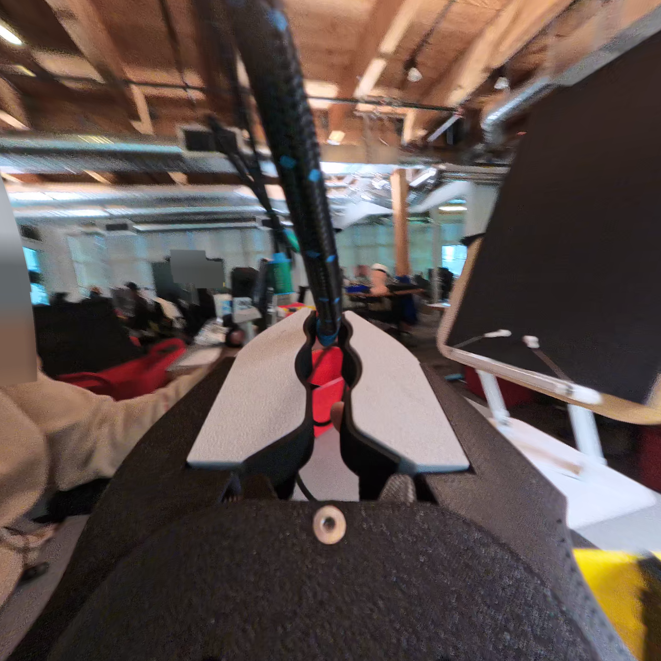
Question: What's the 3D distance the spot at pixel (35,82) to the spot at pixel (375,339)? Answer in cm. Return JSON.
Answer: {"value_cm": 510.2}

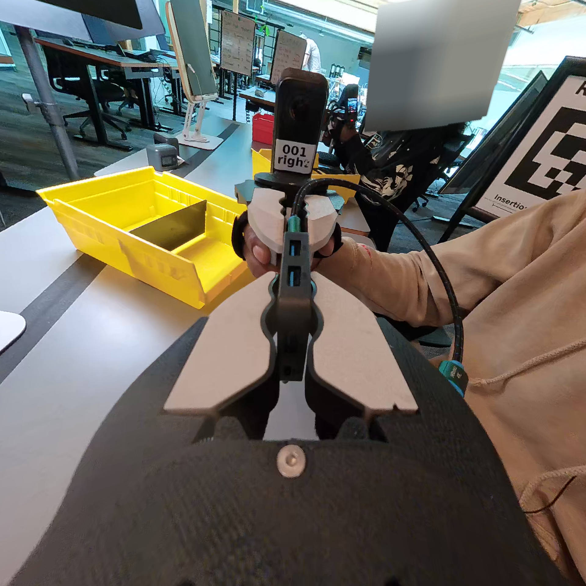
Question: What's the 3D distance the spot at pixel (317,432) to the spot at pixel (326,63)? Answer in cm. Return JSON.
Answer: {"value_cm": 660.8}

